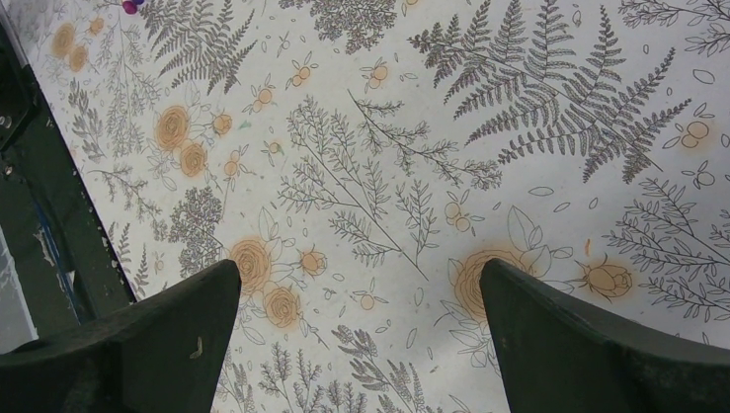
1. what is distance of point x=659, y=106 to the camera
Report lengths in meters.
0.216 m
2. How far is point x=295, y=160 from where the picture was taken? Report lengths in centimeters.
30.5 cm
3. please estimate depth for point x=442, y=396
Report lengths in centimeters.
23.8 cm
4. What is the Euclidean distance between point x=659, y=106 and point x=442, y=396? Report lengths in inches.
7.5 in
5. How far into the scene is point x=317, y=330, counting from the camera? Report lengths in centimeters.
27.7 cm
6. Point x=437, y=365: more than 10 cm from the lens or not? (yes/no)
yes
